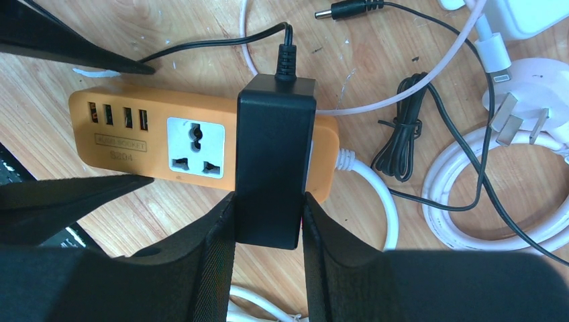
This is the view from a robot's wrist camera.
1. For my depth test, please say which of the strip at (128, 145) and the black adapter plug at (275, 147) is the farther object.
The strip lies farther out.
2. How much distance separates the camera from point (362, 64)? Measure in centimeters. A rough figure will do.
It's about 17 cm away.
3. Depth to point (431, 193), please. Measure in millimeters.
About 182 mm.
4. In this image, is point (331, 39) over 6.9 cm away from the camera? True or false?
True.
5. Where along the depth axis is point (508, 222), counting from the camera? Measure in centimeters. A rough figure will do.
The camera is 18 cm from point (508, 222).
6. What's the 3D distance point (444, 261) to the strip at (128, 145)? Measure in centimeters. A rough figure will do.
I get 18 cm.
